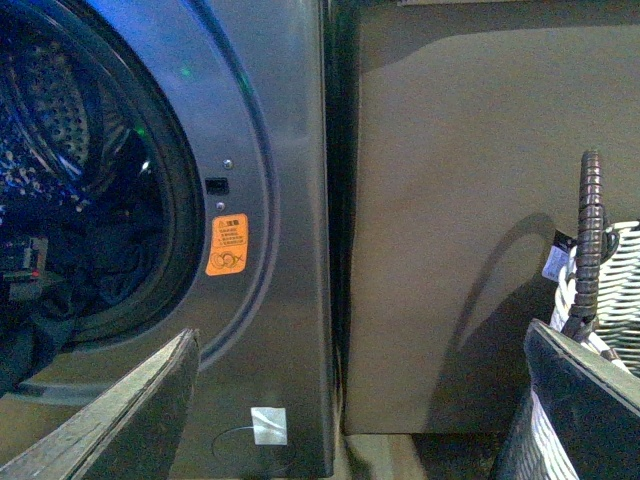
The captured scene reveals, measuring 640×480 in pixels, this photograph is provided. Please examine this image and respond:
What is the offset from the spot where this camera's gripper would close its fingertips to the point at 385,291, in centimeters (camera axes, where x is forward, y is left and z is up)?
(30.9, -5.9, -2.5)

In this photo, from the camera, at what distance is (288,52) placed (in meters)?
0.27

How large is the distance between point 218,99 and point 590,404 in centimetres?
28.2

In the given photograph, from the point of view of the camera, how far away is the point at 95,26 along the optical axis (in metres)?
0.27

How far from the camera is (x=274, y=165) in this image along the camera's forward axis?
1.034 ft

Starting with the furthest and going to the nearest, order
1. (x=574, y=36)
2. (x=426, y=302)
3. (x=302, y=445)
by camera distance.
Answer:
(x=302, y=445) → (x=426, y=302) → (x=574, y=36)

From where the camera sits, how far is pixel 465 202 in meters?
0.35

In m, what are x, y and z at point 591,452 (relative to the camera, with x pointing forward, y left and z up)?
(0.079, -0.054, -0.042)

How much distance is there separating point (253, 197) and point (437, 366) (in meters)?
0.29

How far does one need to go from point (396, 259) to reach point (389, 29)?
20.0 cm

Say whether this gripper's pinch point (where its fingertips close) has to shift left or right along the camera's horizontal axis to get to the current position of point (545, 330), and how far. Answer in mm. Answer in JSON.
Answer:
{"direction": "right", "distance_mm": 45}

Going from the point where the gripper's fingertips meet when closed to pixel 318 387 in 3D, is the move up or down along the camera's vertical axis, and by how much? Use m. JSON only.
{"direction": "down", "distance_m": 0.137}

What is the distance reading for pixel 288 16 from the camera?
0.848 feet

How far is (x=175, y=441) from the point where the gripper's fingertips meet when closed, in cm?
4.7

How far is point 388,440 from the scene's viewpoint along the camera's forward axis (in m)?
0.56

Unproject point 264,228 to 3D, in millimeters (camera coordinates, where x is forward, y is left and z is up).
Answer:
(345, 48, 14)

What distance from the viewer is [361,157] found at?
338 mm

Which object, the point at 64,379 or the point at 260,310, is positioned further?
the point at 64,379

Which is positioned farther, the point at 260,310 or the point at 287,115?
the point at 260,310

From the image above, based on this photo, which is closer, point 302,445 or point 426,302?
point 426,302

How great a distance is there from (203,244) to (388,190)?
0.562 feet

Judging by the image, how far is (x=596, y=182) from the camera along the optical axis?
23.1 cm

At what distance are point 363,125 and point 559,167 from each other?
169mm

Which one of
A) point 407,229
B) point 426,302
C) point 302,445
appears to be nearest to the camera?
point 407,229

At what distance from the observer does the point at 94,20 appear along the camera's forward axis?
264 mm

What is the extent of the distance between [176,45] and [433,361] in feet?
1.31

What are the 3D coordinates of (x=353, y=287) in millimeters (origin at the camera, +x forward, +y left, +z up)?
(410, -34, -44)
